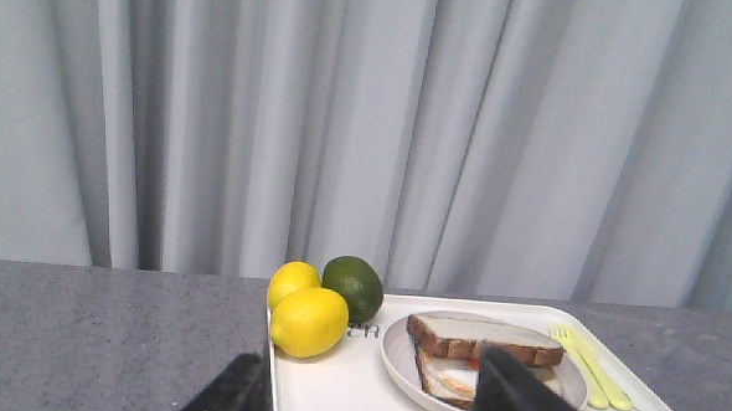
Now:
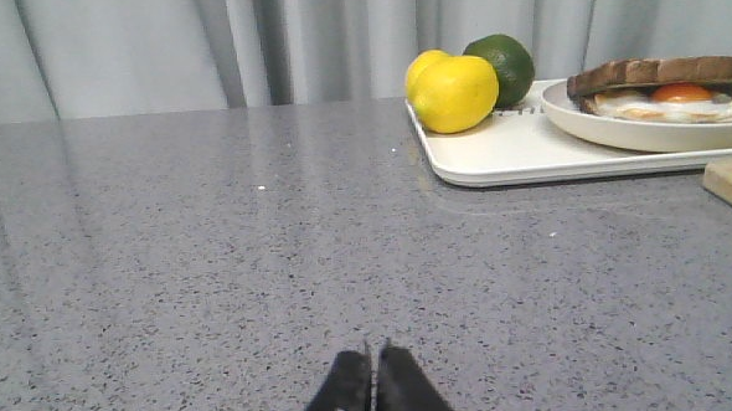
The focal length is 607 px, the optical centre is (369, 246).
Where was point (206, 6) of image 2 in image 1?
[88, 170]
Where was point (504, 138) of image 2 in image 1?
[345, 376]
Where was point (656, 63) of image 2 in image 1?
[473, 344]
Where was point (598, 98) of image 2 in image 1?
[426, 356]
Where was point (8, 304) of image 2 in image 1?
out of view
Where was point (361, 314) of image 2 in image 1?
out of view
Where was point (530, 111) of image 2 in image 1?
[375, 332]
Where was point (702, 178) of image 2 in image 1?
out of view
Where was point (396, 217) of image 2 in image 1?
out of view
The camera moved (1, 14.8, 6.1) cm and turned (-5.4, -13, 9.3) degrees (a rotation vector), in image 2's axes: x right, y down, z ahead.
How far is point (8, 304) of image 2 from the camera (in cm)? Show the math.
In image 1: out of view, so can't triangulate
Depth ≈ 32.0 cm
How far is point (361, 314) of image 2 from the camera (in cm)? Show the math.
In image 1: out of view, so can't triangulate
Depth ≈ 28.3 cm
